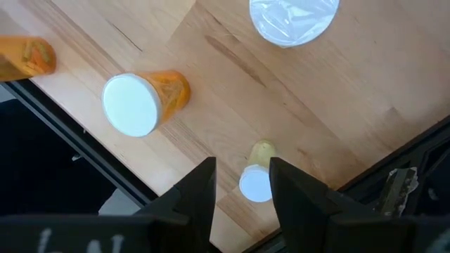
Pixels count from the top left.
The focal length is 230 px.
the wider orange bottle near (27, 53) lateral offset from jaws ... 19.3 cm left.
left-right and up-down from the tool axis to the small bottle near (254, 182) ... 1.0 cm right, then 3.4 cm down.
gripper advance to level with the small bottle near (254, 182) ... 3.7 cm.
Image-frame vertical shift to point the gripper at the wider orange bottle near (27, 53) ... Up.
